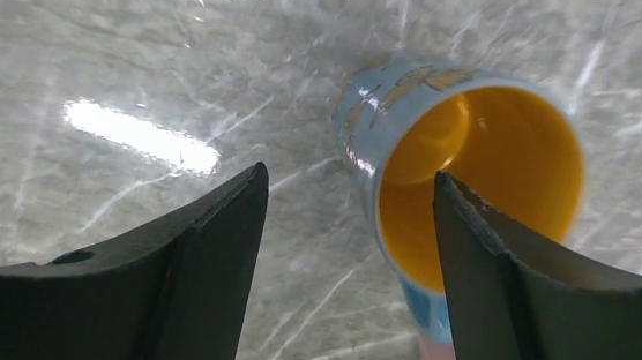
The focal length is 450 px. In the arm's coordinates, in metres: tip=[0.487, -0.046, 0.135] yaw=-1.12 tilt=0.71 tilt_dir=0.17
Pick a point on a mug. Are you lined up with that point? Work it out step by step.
Mug: pixel (417, 115)
Going straight down, the gripper lands at: (313, 114)
Offset right in the picture ~ 0.024 m
Offset up in the picture ~ 0.020 m
Picture right, in the arm's axes = (cos(yaw), sin(yaw)) = (cos(-1.12), sin(-1.12)) = (0.436, -0.900)
Picture up, in the arm's axes = (-sin(yaw), cos(yaw)) = (0.900, 0.436)
Move = offset right * picture right + offset up * picture up = 0.024 * (0.436, -0.900) + 0.020 * (0.900, 0.436) = (0.028, -0.013) m
New position = tip + move = (0.487, -0.046) + (0.028, -0.013) = (0.515, -0.059) m
Length of the move = sqrt(0.028**2 + (-0.013)**2) = 0.031 m
Lined up (within 0.02 m)? 0.031 >= 0.02, so no
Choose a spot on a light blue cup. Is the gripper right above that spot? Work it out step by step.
Light blue cup: pixel (386, 98)
Going straight down, the gripper lands at: (313, 114)
Offset right in the picture ~ 0.022 m
Offset up in the picture ~ 0.022 m
Picture right, in the arm's axes = (cos(yaw), sin(yaw)) = (cos(-1.12), sin(-1.12)) = (0.436, -0.900)
Picture up, in the arm's axes = (-sin(yaw), cos(yaw)) = (0.900, 0.436)
Move = offset right * picture right + offset up * picture up = 0.022 * (0.436, -0.900) + 0.022 * (0.900, 0.436) = (0.029, -0.010) m
New position = tip + move = (0.487, -0.046) + (0.029, -0.010) = (0.516, -0.056) m
Length of the move = sqrt(0.029**2 + (-0.010)**2) = 0.031 m
Lined up (within 0.02 m)? 0.031 >= 0.02, so no
